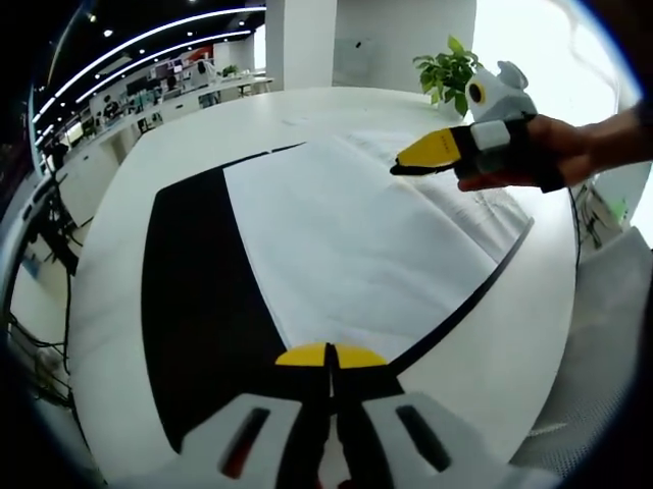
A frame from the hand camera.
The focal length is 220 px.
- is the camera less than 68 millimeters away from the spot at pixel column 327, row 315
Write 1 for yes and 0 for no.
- 0
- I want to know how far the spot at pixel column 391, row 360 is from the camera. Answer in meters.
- 0.114 meters
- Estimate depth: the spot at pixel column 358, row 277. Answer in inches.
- 6.0 inches
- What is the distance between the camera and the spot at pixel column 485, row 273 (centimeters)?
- 15.3 centimeters
